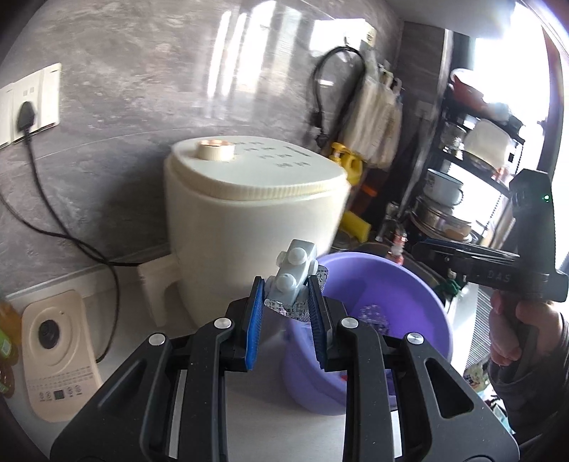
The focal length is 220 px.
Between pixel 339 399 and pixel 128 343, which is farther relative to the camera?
pixel 128 343

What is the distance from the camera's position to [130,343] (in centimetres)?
24.0

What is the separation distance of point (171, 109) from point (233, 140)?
0.111m

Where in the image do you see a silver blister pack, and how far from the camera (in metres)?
(293, 275), 0.117 metres

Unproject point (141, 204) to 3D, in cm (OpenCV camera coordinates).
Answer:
(-23.3, -3.9, 30.1)

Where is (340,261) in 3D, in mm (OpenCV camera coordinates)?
(69, 41, 259)

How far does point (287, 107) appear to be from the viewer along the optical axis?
1.289 feet

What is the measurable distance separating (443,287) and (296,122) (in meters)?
0.575

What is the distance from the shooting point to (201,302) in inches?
9.38

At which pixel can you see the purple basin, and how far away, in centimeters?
(419, 295), 23.4 centimeters

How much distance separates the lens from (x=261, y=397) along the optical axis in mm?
229

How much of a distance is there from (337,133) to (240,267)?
1.525ft

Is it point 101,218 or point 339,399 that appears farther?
point 101,218

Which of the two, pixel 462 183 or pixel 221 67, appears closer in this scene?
pixel 221 67

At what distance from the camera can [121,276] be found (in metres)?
0.312

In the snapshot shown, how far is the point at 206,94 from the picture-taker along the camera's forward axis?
279 mm

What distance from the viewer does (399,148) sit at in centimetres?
60.0

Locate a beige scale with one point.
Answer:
(57, 355)

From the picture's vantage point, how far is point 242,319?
0.277 feet

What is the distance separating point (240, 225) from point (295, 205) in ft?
0.159
